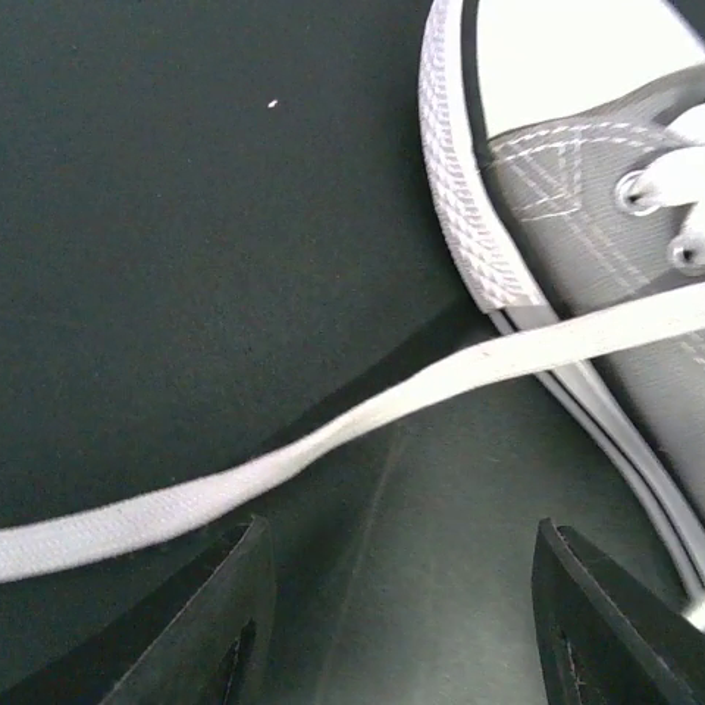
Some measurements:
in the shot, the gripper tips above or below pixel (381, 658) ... above
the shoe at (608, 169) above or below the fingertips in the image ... above
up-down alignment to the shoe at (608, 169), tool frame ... up 0.06m
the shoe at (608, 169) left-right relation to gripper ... right
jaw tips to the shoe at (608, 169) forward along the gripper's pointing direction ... 0.05m
